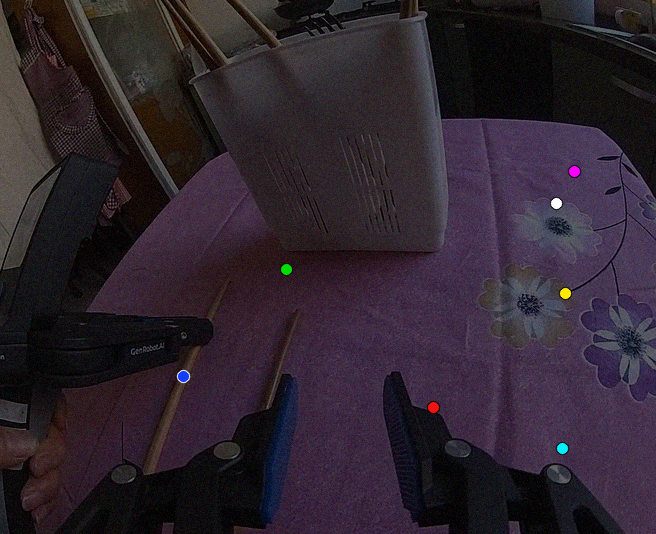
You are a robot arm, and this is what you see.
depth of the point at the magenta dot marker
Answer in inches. 10.2 inches.
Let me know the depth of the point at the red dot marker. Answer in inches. 6.3 inches.
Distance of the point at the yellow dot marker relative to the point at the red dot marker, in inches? 4.4 inches.
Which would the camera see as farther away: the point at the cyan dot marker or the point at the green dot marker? The point at the green dot marker.
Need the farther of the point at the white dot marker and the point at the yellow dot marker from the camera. The point at the white dot marker.
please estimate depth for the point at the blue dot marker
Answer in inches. 8.8 inches.
